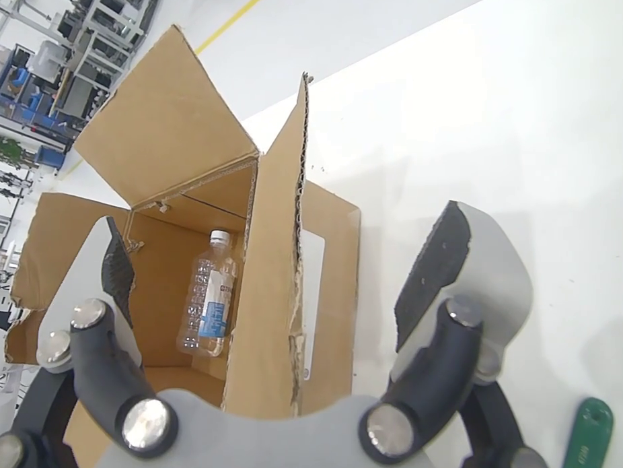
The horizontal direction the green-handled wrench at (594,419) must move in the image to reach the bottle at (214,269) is left.
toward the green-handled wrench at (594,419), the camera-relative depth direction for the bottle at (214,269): closer
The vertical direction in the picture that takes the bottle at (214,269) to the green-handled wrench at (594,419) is down.
